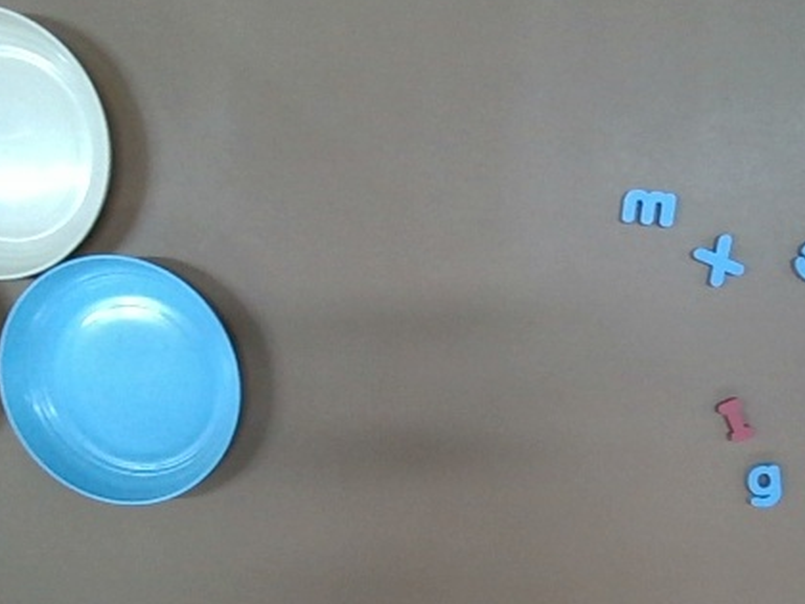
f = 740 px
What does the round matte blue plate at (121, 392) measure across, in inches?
7.8

